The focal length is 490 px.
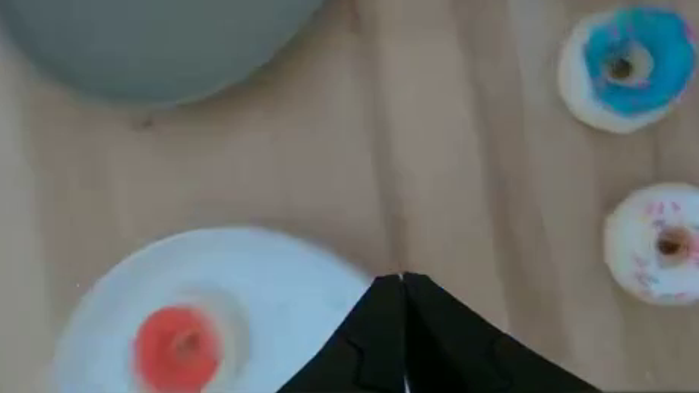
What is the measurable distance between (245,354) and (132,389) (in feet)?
0.22

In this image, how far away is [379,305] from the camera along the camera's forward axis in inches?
3.43

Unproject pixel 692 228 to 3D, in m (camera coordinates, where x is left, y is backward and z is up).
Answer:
(-0.141, -0.200, -0.013)

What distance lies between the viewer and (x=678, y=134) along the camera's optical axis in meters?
0.21

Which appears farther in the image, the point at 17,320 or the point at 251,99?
the point at 17,320

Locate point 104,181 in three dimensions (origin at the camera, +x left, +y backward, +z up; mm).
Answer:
(133, -266, 8)

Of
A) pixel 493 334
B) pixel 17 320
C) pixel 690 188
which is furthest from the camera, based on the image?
pixel 17 320

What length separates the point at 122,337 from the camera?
0.25m

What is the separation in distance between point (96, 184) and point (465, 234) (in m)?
0.20

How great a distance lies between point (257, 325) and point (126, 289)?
0.231ft

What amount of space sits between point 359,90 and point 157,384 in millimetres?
171

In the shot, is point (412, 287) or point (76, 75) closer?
point (412, 287)

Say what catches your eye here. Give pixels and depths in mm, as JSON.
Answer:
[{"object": "red donut", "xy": [177, 351], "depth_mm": 235}]

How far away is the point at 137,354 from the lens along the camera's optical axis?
9.21 inches

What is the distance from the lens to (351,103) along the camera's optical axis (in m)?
0.24

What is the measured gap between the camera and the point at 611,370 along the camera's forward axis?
0.22m

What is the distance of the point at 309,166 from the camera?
244mm

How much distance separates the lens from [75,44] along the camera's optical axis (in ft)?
0.85
